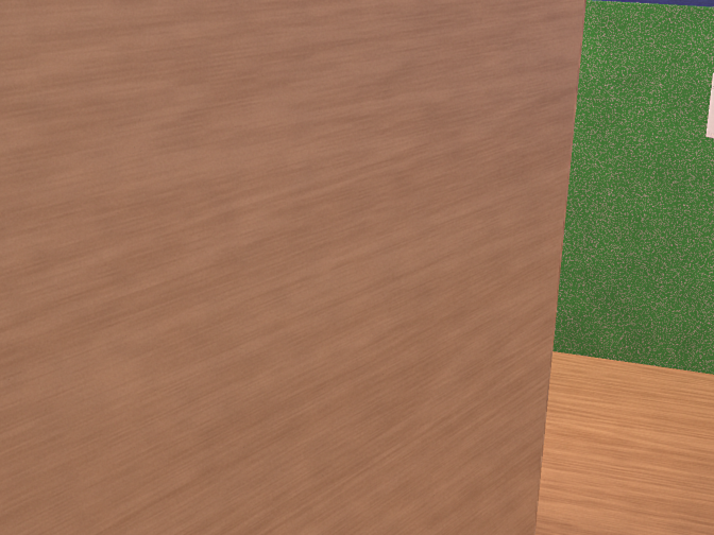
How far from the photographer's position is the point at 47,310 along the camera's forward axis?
0.366m

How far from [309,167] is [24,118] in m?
0.145

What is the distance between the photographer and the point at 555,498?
0.944 meters

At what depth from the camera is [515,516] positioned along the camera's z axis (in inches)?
27.98

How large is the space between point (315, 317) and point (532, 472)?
299mm

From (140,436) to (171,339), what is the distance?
4.2 centimetres

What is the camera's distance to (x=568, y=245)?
1.516m

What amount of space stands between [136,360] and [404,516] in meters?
0.247

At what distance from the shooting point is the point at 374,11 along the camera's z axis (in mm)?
461

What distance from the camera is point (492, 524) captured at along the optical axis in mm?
685

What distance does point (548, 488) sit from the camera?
0.959 meters

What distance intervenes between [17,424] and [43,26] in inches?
5.59

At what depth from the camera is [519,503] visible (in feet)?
2.327

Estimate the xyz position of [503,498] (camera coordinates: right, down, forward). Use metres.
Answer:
(0.100, 0.158, 0.688)

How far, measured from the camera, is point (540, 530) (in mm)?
897

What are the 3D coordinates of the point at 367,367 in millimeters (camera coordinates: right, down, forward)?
(5, 53, 527)

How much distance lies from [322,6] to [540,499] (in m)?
0.634

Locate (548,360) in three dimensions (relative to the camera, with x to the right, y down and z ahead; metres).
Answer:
(0.132, 0.064, 0.689)
